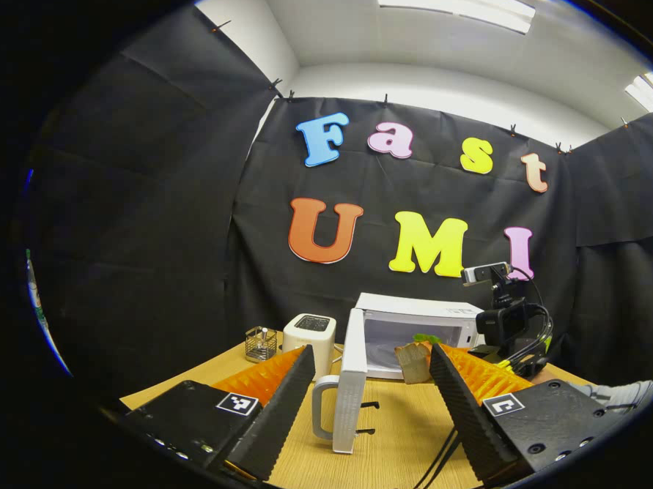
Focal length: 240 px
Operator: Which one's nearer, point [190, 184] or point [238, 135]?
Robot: Point [190, 184]
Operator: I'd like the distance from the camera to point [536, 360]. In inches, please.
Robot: About 6.7 inches
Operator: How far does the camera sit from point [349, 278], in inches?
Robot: About 36.5 inches
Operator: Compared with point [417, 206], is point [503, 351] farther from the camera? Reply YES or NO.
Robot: NO
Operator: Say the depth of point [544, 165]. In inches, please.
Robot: About 32.0 inches
